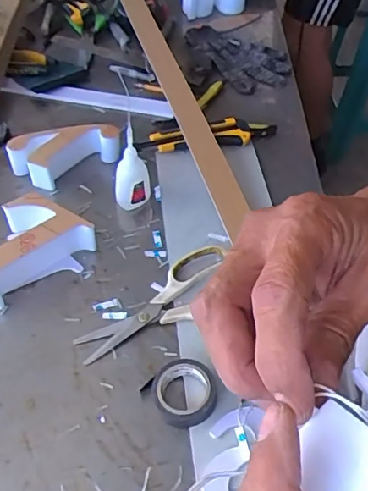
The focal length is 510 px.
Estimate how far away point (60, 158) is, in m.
0.637
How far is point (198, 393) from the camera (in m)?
0.455
